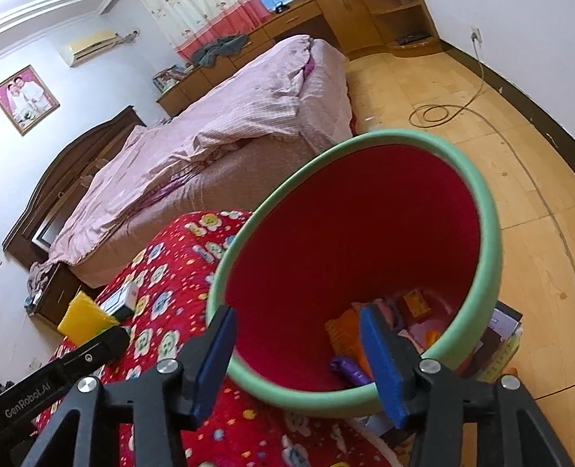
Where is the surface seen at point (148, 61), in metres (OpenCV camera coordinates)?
(-1.915, -2.352, 3.105)

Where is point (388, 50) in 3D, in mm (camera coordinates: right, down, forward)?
(940, -1735, 2210)

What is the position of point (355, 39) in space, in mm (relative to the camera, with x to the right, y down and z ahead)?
(645, -1906, 2317)

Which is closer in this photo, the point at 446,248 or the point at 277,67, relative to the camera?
the point at 446,248

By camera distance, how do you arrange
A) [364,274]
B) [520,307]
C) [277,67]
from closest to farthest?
[364,274] < [520,307] < [277,67]

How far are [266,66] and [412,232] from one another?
144.3cm

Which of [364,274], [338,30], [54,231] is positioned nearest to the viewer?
[364,274]

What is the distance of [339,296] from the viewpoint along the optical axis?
15.26 inches

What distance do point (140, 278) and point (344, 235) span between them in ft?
1.020

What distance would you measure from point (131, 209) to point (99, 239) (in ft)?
1.236

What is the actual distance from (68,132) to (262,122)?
8.209 feet

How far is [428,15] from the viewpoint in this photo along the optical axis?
1.516 metres

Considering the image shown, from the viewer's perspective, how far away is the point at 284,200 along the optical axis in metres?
0.310

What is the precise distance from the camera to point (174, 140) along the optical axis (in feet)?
4.810

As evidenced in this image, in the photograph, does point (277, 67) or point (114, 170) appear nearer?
point (277, 67)

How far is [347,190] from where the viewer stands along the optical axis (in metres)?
0.303

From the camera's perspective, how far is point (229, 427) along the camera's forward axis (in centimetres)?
16.5

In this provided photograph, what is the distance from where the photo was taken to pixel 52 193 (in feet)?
5.984

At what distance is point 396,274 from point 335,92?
3.726 feet

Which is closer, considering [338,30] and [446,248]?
[446,248]

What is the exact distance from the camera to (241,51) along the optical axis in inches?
105.08

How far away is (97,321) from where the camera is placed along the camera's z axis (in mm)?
328

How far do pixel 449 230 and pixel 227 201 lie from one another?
2.558ft
